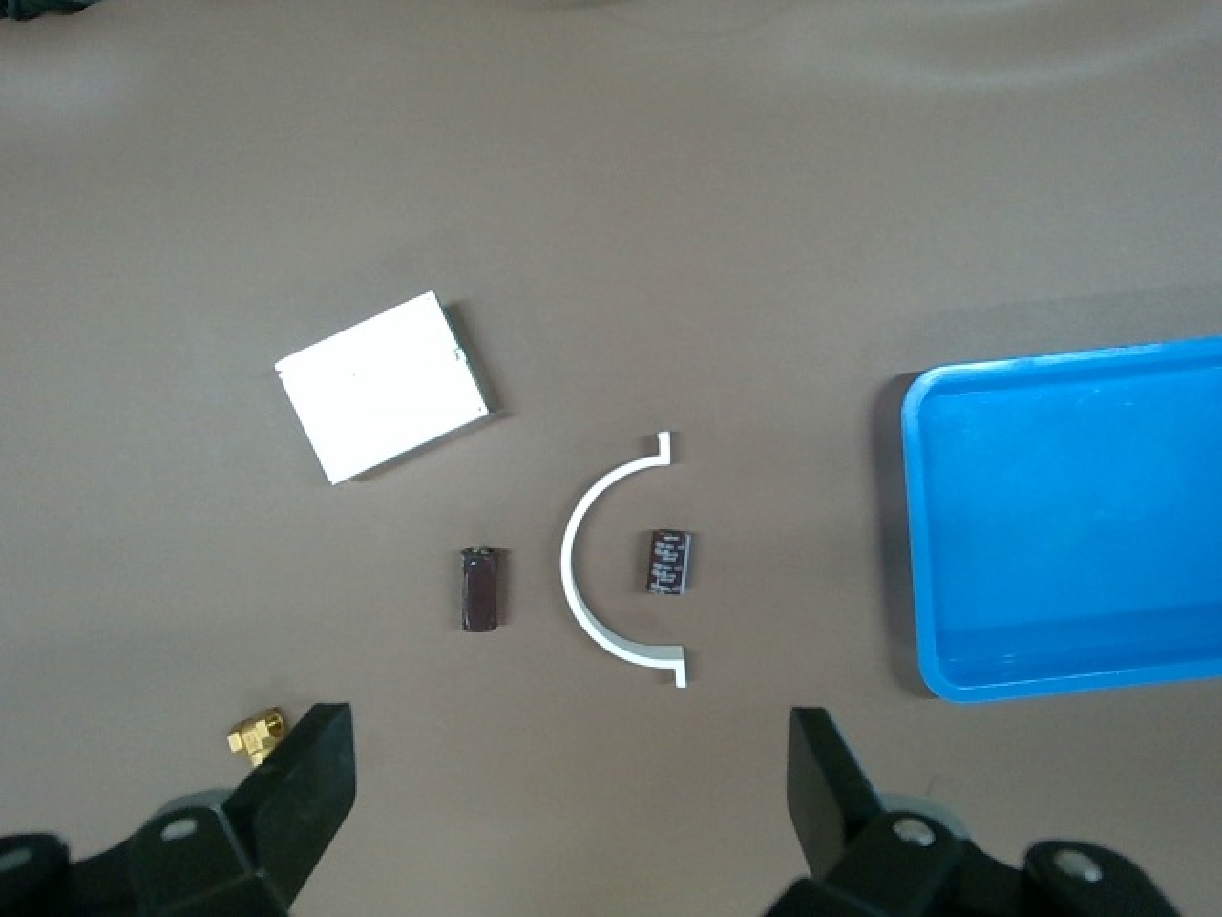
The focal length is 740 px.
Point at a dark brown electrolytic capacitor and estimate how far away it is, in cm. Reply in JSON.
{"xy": [482, 562], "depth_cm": 56.9}
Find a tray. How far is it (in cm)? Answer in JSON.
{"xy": [1062, 472], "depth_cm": 58.9}
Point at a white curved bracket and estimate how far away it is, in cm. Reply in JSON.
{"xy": [655, 658], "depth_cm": 57.7}
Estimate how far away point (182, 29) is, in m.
0.564
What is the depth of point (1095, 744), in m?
0.608
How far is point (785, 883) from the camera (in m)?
0.614
